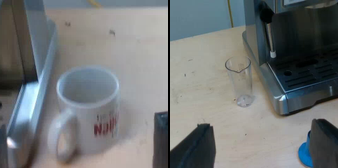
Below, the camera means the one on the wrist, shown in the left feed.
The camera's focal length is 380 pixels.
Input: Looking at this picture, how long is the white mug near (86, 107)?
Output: About 118 mm.
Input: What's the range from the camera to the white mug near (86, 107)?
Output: It's roughly 463 mm from the lens.
